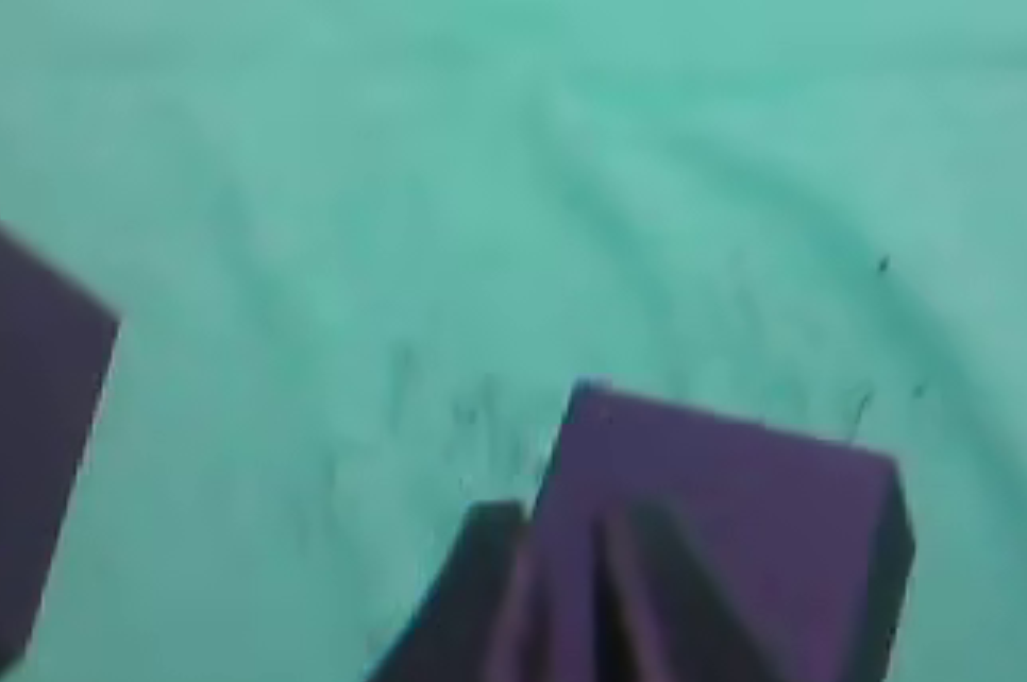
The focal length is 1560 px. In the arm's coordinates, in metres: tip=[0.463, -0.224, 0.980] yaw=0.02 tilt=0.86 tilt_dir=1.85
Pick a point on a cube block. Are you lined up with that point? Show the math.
Cube block: at (735, 508)
Where the gripper would land if lowered vertically: (784, 642)
Offset right in the picture ≈ -0.006 m
Offset up in the picture ≈ 0.020 m
Picture right, in the arm's axes = (cos(yaw), sin(yaw)) = (cos(0.02), sin(0.02)) = (1.000, 0.020)
Picture up, in the arm's axes = (-sin(yaw), cos(yaw)) = (-0.020, 1.000)
Move = offset right * picture right + offset up * picture up = -0.006 * (1.000, 0.020) + 0.020 * (-0.020, 1.000) = (-0.006, 0.020) m
Goal = tip + move = (0.463, -0.224) + (-0.006, 0.020) = (0.457, -0.204) m
Distance to move = sqrt((-0.006)^2 + 0.020^2) = 0.021 m
Lined up (within 0.02 m)? 0.021 >= 0.02, so no
